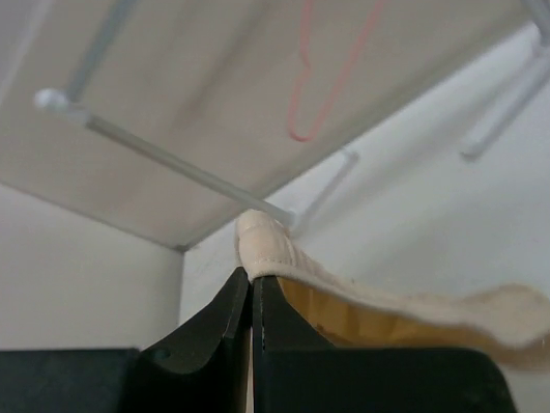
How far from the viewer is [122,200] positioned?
99.9 cm

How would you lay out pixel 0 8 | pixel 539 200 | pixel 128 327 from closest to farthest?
1. pixel 539 200
2. pixel 0 8
3. pixel 128 327

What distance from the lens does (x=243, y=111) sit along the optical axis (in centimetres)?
77.1

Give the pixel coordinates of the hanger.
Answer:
(293, 100)

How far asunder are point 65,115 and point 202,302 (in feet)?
1.903

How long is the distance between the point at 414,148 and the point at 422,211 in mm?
119

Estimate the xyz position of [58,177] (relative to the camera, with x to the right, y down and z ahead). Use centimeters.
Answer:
(-49.1, -6.4, 91.8)

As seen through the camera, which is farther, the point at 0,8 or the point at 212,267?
the point at 212,267

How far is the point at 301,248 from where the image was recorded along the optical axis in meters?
0.798

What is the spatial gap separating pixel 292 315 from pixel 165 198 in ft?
3.087

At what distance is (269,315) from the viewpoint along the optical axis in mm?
94

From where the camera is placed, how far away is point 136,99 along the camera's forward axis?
0.739 metres

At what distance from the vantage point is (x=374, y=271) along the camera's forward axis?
0.654m

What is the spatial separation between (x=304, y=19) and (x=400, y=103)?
9.63 inches

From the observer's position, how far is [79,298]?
945mm

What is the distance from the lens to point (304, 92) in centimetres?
73.6

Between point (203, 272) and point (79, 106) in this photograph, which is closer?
point (79, 106)

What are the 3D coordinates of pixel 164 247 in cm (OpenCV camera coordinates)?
(-32.4, 12.0, 118.7)
